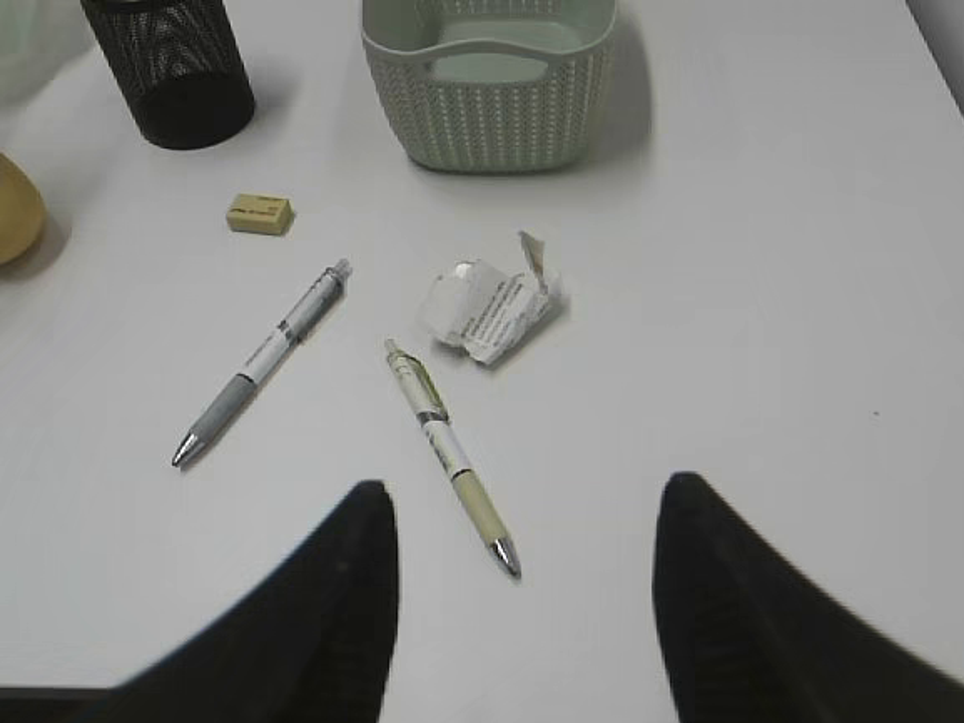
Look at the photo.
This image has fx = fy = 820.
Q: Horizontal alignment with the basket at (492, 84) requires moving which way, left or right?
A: left
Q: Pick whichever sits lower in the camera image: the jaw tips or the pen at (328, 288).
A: the jaw tips
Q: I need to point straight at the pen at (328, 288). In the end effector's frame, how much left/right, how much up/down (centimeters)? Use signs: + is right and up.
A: (-10.5, -7.2)
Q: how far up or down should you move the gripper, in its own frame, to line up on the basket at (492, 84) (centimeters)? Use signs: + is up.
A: 2.8
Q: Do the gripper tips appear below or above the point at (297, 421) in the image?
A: below
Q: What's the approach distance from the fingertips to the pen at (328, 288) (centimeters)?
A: 33.2
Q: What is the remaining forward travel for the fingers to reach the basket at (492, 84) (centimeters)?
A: 38.4
